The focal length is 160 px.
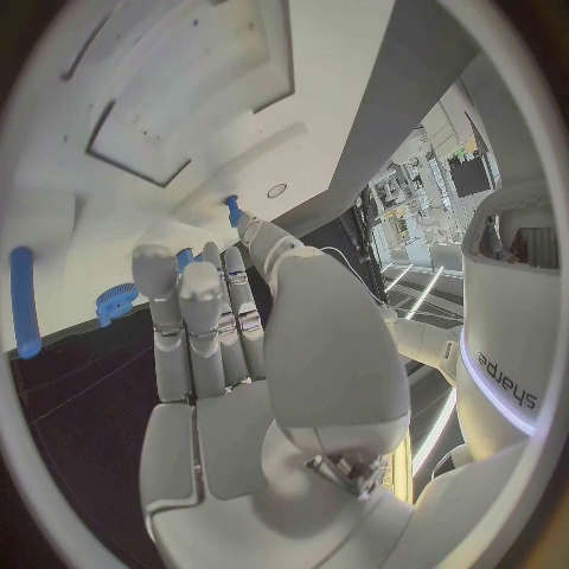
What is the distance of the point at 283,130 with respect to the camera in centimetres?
8.6

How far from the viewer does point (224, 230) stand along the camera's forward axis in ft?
0.605

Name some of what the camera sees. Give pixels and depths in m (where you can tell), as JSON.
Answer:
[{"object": "small blue peg", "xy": [232, 210], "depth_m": 0.123}, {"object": "long blue pin", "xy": [21, 318]}]

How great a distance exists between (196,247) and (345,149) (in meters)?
0.195

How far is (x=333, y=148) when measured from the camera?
13.3 cm

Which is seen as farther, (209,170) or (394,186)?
(394,186)

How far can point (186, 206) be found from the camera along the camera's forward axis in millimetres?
106

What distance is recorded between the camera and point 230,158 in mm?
86

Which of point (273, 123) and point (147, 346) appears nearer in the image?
point (273, 123)

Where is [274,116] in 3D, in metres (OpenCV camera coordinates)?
(-0.002, -0.076, 0.072)

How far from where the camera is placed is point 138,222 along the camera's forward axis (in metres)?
0.085

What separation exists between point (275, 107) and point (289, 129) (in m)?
0.025

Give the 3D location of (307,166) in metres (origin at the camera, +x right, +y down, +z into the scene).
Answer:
(0.030, -0.096, 0.146)

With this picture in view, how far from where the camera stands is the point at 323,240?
65.8cm

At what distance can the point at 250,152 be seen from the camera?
0.090 meters

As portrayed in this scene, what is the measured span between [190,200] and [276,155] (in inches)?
2.78

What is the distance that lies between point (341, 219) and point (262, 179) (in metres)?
0.629
